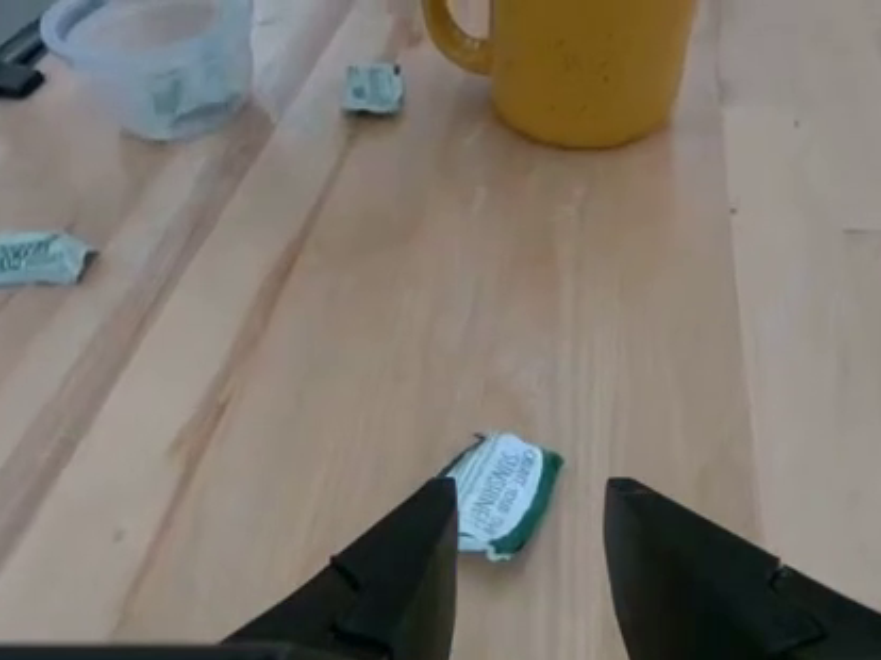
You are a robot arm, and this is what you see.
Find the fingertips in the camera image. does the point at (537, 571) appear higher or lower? Lower
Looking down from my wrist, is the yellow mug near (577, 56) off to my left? No
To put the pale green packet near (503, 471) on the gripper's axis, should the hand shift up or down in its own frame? down
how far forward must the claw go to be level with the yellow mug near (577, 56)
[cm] 24.6
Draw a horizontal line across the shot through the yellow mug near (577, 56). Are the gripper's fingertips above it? No
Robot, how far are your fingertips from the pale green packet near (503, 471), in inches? 4.6
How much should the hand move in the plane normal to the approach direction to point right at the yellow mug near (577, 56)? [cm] 4.2 to the right and 8.7 up
